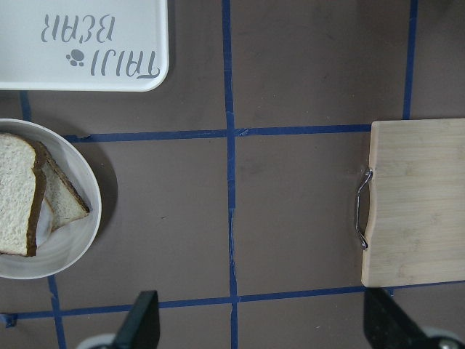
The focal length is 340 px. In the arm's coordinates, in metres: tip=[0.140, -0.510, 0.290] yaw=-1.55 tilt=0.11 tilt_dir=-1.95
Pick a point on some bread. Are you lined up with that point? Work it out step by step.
Bread: at (23, 158)
Where the gripper would land: (222, 185)
Offset right in the picture ≈ -0.227 m
Offset up in the picture ≈ 0.047 m
Picture right, in the arm's axes = (cos(yaw), sin(yaw)) = (cos(-1.55), sin(-1.55)) = (0.021, -1.000)
Picture up, in the arm's axes = (-sin(yaw), cos(yaw)) = (1.000, 0.021)
Move = offset right × picture right + offset up × picture up = -0.227 × (0.021, -1.000) + 0.047 × (1.000, 0.021) = (0.042, 0.228) m
Goal = tip + move = (0.140, -0.510) + (0.042, 0.228) = (0.182, -0.282) m
Length of the move = √(0.042² + 0.228²) = 0.232 m
Lined up (within 0.02 m)? 0.232 ≥ 0.02, so no
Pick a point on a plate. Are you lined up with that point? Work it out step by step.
Plate: at (68, 243)
Where the gripper would land: (222, 185)
Offset right in the picture ≈ -0.199 m
Offset up in the picture ≈ -0.067 m
Picture right, in the arm's axes = (cos(yaw), sin(yaw)) = (cos(-1.55), sin(-1.55)) = (0.021, -1.000)
Picture up, in the arm's axes = (-sin(yaw), cos(yaw)) = (1.000, 0.021)
Move = offset right × picture right + offset up × picture up = -0.199 × (0.021, -1.000) + (-0.067) × (1.000, 0.021) = (-0.071, 0.198) m
Goal = tip + move = (0.140, -0.510) + (-0.071, 0.198) = (0.069, -0.312) m
Length of the move = √((-0.071)² + 0.198²) = 0.210 m
Lined up (within 0.02 m)? 0.210 ≥ 0.02, so no
